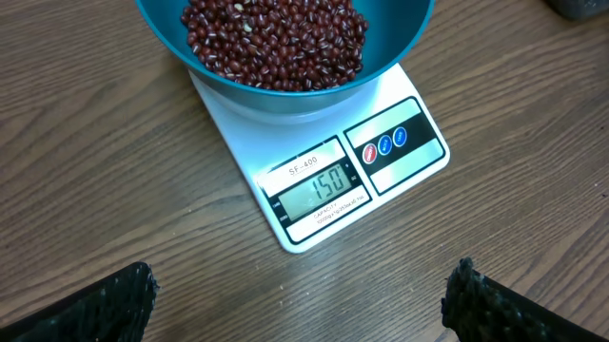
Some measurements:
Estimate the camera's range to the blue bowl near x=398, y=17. It's roughly 20.2 centimeters from the lens.
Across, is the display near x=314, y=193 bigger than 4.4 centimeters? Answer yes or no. no
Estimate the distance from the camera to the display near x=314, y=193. The camera is 22.4 centimeters from the display near x=314, y=193.
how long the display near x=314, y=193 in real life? That's around 5.1 centimeters.
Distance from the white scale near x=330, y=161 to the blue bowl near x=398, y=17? It comes to 10.6 centimeters.
